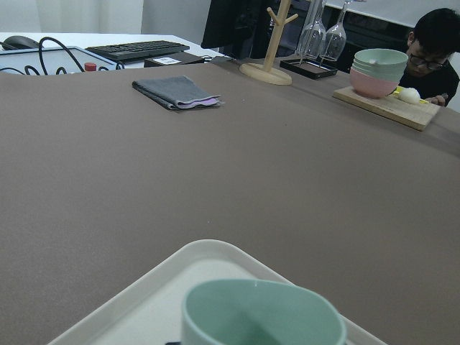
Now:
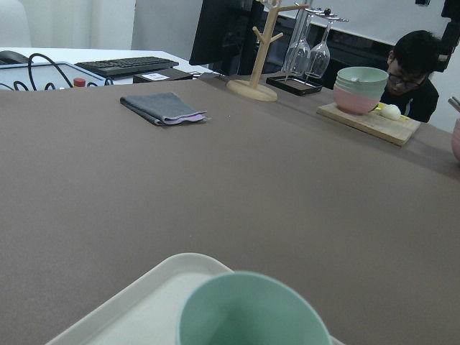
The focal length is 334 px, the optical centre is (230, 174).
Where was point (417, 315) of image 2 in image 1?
[444, 305]
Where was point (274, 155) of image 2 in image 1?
[290, 140]
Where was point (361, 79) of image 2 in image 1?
[379, 61]
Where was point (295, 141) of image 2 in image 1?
[311, 126]
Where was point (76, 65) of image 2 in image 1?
[87, 49]
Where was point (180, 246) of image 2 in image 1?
[197, 232]
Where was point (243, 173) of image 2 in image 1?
[259, 158]
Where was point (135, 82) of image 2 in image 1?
[146, 66]
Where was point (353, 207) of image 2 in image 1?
[374, 193]
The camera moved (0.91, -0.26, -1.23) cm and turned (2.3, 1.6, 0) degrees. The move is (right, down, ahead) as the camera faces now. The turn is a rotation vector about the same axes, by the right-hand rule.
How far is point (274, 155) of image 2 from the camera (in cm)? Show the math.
In image 1: (290, 140)
Lens distortion: small
With the camera's turn undone = (290, 140) rotated by (-2.3, -1.6, 0) degrees = (280, 154)
Disparity in x = 280 - 274 = 6 px, too small to triangulate
Estimated depth: about 57.8 cm
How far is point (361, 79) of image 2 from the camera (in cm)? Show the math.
In image 1: (379, 61)
Lens distortion: small
With the camera's turn undone = (379, 61) rotated by (-2.3, -1.6, 0) degrees = (366, 77)
Disparity in x = 366 - 361 = 5 px, too small to triangulate
Estimated depth: about 97.3 cm
